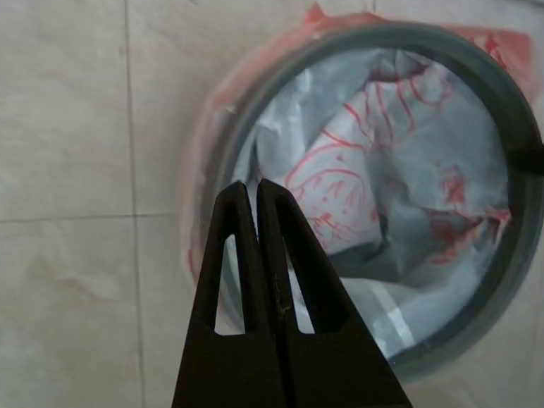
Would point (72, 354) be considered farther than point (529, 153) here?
Yes

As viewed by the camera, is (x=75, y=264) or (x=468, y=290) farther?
(x=75, y=264)

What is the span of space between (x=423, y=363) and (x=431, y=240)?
95 mm

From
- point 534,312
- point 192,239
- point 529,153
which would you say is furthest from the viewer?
point 534,312

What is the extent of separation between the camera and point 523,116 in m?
0.349

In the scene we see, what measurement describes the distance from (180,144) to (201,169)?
0.906ft

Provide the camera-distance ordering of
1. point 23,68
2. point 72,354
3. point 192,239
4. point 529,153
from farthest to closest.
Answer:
point 72,354 → point 23,68 → point 529,153 → point 192,239

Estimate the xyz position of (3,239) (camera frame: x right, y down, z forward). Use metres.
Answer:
(-0.324, 0.042, 0.517)

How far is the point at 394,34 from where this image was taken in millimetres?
315

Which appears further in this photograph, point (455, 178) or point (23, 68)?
point (23, 68)

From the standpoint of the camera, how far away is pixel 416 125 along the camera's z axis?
348 millimetres

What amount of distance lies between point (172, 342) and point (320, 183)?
36.0cm

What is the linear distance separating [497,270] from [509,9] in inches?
17.28

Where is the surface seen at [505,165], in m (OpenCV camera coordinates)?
(0.174, -0.029, 0.372)

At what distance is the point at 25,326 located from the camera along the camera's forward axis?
541mm

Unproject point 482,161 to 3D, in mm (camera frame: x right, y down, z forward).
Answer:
(154, -32, 366)

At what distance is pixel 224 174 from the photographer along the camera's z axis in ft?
0.972

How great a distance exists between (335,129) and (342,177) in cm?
3.8

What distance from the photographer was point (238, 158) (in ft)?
0.985

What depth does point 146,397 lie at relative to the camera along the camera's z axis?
60.0 cm

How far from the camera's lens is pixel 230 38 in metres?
0.563

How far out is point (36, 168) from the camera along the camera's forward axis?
51.6 centimetres

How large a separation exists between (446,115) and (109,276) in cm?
42.2
